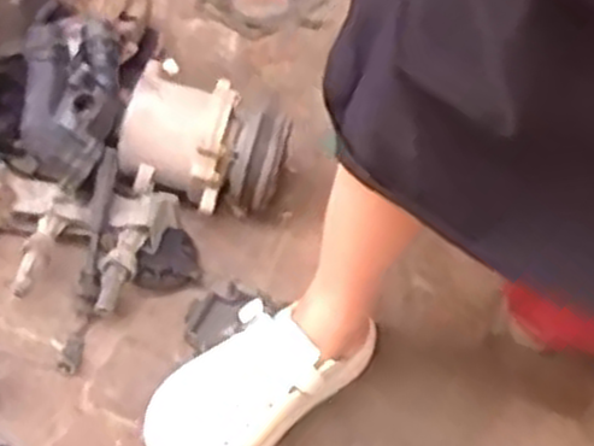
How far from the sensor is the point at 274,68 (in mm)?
1178

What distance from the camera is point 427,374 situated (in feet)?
3.04

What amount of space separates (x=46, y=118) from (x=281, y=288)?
28.5 cm

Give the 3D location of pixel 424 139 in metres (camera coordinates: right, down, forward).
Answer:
(0.084, -0.055, 0.648)

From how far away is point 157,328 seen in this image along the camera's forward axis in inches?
36.17

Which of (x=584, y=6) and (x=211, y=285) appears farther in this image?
(x=211, y=285)

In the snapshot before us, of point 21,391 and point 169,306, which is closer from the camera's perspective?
point 21,391

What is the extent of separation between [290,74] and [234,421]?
1.678 ft

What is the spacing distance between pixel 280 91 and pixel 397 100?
1.710ft

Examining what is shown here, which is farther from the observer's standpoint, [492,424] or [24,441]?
[492,424]

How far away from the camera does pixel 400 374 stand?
923 mm

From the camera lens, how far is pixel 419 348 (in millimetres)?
943

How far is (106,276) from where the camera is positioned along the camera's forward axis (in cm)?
88.5

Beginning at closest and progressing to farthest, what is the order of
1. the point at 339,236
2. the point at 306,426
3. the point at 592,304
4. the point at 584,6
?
the point at 584,6 < the point at 592,304 < the point at 339,236 < the point at 306,426

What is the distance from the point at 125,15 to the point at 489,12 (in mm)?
624

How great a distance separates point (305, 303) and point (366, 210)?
118 mm

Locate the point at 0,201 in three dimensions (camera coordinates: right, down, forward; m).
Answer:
(-0.287, -0.021, 0.922)

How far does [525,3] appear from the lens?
517mm

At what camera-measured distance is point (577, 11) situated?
0.51 meters

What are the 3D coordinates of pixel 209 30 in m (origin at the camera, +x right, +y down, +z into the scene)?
(-0.110, -0.239, 1.212)

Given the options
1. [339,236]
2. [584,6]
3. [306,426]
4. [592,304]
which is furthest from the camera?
[306,426]

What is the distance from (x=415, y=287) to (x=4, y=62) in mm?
461

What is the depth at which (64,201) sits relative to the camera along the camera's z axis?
0.93 m
